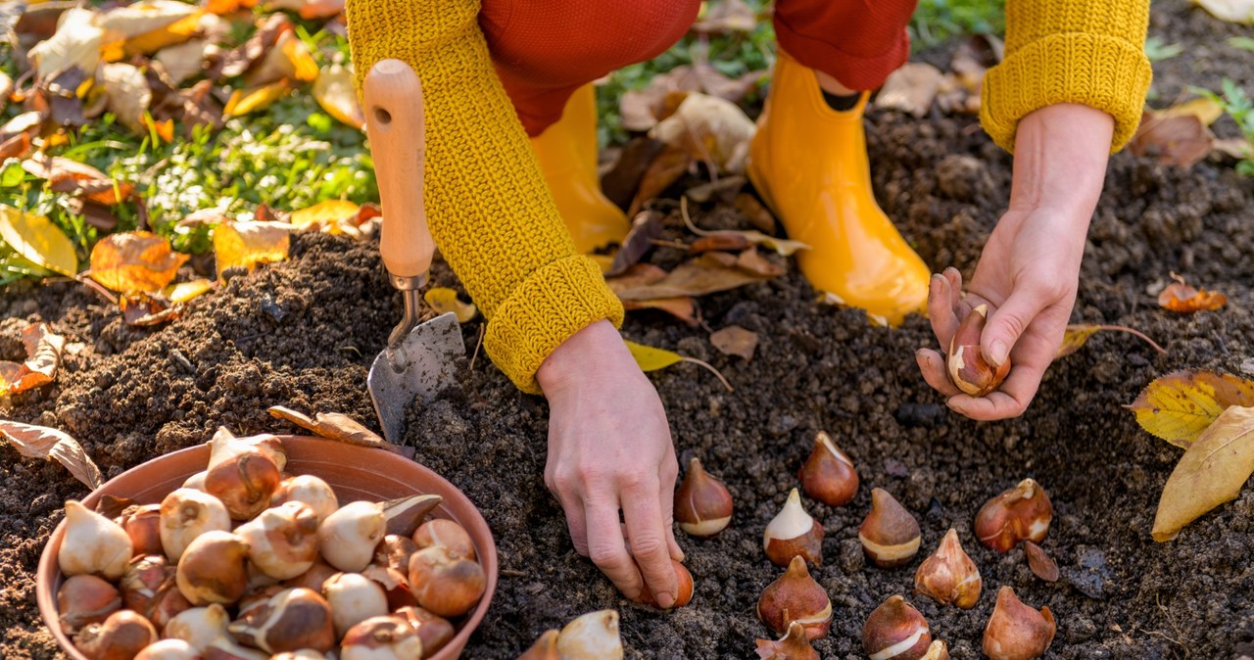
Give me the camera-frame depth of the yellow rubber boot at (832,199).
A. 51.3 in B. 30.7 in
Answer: A.
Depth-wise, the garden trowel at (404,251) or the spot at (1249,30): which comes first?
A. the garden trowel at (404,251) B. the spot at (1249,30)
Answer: A.
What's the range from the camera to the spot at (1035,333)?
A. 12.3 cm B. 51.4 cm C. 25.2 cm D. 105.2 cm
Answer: D.
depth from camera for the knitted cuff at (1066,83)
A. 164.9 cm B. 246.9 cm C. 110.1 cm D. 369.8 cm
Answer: C.
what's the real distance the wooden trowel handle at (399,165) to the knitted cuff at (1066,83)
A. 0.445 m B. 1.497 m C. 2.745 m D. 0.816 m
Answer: A.
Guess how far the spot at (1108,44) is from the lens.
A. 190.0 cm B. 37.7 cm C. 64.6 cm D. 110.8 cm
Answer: D.
